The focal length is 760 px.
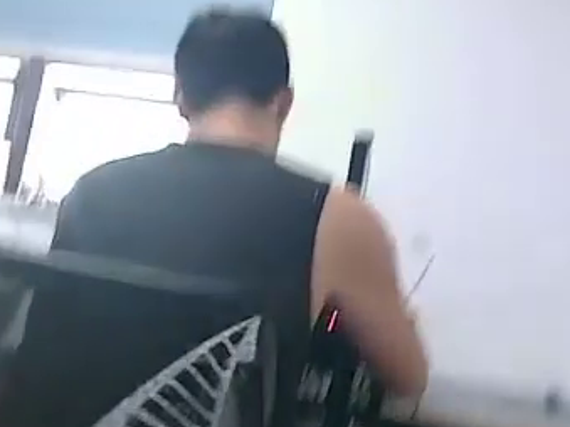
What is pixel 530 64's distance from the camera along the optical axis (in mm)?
1427

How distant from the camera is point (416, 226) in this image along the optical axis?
4.818 ft

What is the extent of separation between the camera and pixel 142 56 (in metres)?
1.648

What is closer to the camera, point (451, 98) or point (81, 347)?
point (81, 347)

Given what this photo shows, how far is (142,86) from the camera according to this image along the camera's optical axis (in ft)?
5.431

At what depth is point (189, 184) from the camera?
85.8 cm

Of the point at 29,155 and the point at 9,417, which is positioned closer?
the point at 9,417

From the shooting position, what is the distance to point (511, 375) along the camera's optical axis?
1431 millimetres

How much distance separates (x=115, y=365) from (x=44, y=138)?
109.9 cm

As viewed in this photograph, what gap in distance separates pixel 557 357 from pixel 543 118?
0.451 meters

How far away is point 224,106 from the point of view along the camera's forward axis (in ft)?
3.002

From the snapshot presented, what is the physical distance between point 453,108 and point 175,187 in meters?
0.767

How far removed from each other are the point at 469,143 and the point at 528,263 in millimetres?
254

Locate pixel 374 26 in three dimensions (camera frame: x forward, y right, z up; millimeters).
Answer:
(1503, 177, 374)

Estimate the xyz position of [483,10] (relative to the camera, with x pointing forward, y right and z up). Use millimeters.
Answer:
(1452, 385, 393)

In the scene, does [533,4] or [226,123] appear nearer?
[226,123]

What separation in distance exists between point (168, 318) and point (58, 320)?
11.0 cm

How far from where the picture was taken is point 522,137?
4.690 ft

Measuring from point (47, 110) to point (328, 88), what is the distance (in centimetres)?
63.6

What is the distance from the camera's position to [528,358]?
4.673ft

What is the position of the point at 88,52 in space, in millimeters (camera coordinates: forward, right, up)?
(1677, -423, 347)
